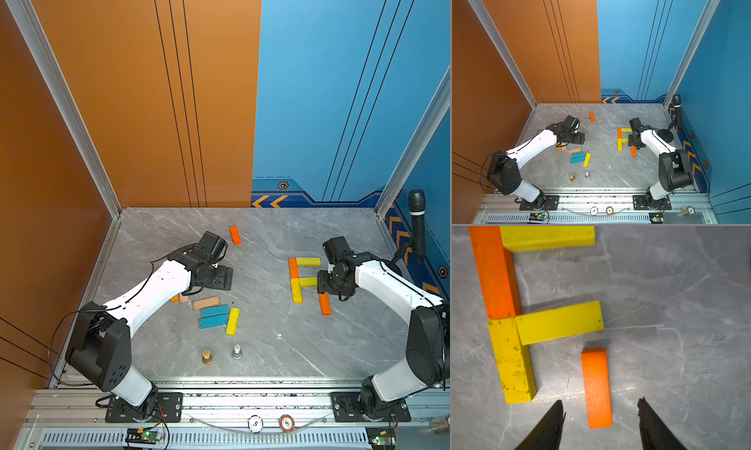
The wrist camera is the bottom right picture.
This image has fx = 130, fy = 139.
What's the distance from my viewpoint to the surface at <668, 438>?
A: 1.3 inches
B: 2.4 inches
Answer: B
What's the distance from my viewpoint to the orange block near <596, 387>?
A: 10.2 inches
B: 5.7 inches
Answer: B
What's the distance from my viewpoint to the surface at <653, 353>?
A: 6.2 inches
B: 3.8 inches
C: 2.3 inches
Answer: A
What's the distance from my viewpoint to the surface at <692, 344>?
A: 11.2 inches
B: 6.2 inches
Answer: B
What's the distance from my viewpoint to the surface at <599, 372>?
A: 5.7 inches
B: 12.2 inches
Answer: A
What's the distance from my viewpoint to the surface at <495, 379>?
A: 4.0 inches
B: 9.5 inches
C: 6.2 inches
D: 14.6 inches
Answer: C
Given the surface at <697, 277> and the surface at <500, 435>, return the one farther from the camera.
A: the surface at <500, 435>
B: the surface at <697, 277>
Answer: A
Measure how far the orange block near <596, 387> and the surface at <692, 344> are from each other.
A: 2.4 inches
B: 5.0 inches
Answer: B
